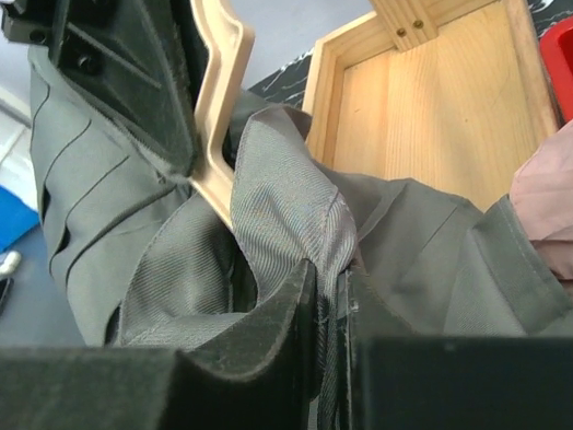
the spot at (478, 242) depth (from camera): 255 mm
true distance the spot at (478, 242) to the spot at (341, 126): 295 mm
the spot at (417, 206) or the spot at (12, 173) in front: the spot at (417, 206)
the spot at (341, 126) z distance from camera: 524 mm
